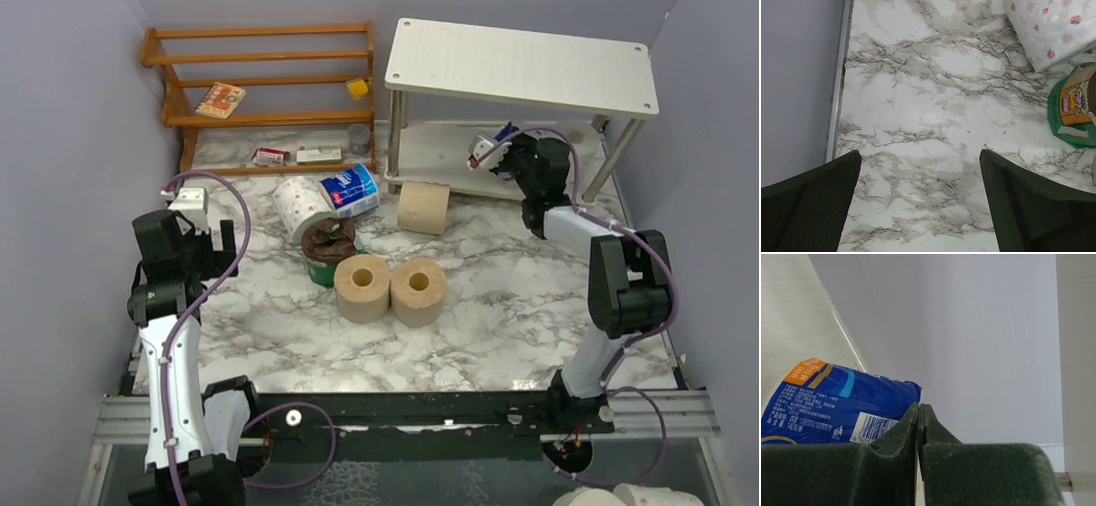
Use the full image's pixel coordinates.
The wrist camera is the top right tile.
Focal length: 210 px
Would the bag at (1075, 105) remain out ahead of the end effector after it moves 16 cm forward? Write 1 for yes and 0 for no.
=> 0
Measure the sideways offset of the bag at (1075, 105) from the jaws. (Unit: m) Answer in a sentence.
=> To be in line with the bag at (1075, 105), the fingertips should slide 0.180 m to the right.
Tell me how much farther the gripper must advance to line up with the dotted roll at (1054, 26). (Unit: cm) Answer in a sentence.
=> The forward offset of the dotted roll at (1054, 26) from the gripper's fingertips along the approach axis is 16.1 cm.
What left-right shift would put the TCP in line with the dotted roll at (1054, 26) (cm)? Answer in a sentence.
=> The horizontal offset in the image from the tool tip to the dotted roll at (1054, 26) is 15.4 cm to the right.
